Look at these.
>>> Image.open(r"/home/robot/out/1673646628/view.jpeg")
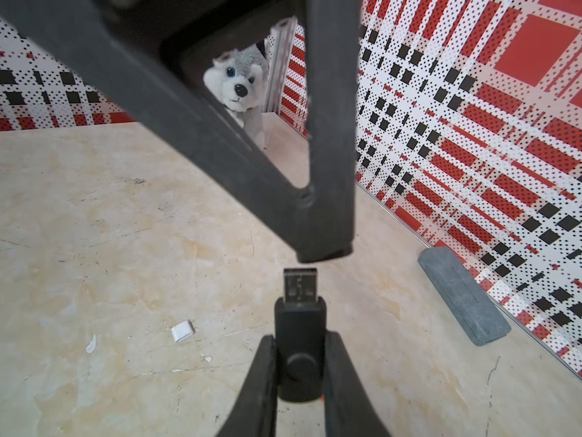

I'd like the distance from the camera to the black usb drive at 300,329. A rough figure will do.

9 cm.

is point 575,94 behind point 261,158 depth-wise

Yes.

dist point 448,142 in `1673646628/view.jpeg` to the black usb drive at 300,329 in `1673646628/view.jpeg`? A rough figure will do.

54 cm.

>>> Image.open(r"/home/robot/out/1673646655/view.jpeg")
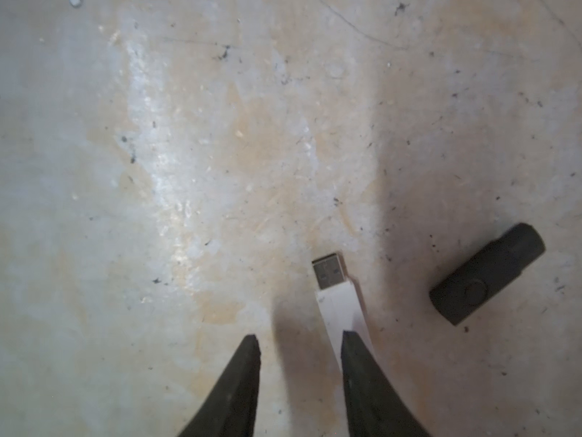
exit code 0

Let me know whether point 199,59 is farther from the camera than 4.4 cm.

Yes.

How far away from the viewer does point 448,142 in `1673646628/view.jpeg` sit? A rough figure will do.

48 cm.

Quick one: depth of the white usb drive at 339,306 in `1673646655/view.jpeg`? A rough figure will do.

11 cm.

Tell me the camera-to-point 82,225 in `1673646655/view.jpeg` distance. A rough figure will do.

10 cm.

